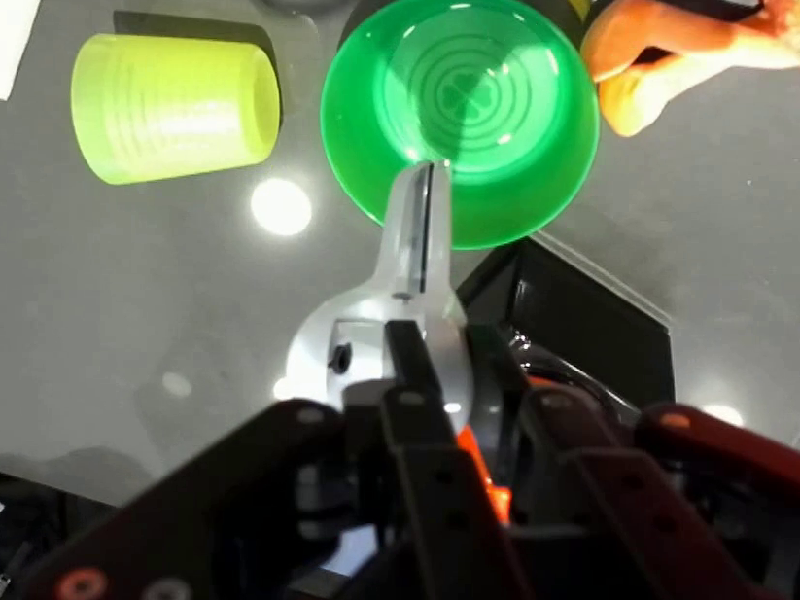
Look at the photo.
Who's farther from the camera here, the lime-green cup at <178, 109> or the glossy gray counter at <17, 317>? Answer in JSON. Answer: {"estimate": "glossy gray counter"}
